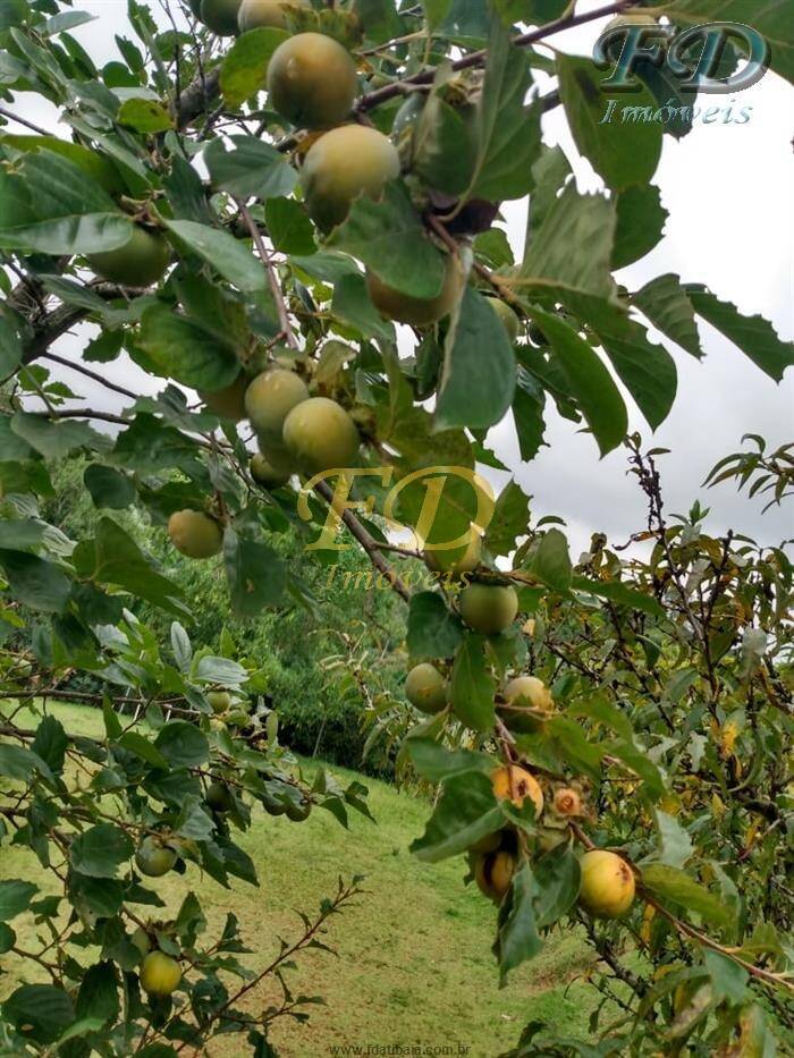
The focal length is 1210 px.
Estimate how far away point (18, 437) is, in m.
1.011
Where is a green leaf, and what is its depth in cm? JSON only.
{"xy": [506, 123], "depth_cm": 63.0}
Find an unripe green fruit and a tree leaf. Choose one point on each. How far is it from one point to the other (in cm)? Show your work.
Unripe green fruit: pixel (346, 171), depth ≈ 69.6 cm
Tree leaf: pixel (473, 370), depth ≈ 63.6 cm
Difference across the image ≈ 14.0 cm
Depth difference = 69.6 − 63.6 = 6.0 cm
Total distance = √(difference across the image² + depth difference²) = √(14.0² + 6.0²) = 15.2 cm
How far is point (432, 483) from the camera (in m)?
0.838
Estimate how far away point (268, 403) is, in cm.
78.3
